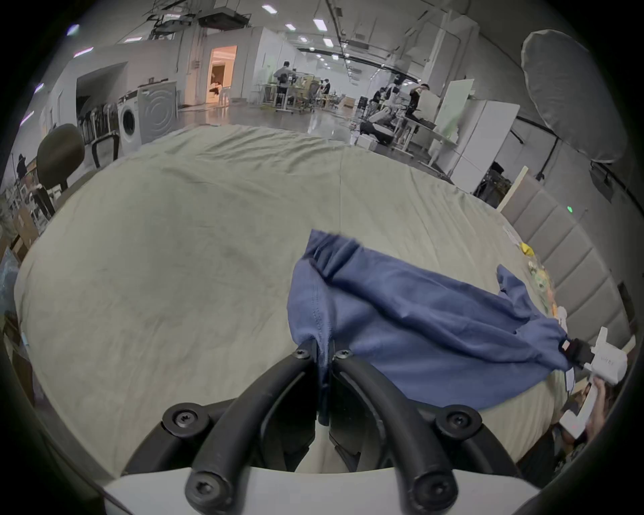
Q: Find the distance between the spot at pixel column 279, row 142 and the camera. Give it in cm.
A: 54.3 cm
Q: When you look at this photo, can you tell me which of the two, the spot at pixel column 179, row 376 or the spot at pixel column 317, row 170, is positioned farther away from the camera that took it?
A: the spot at pixel column 317, row 170
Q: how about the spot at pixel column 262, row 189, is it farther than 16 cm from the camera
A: yes
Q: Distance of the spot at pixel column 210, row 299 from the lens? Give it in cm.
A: 19.0 cm
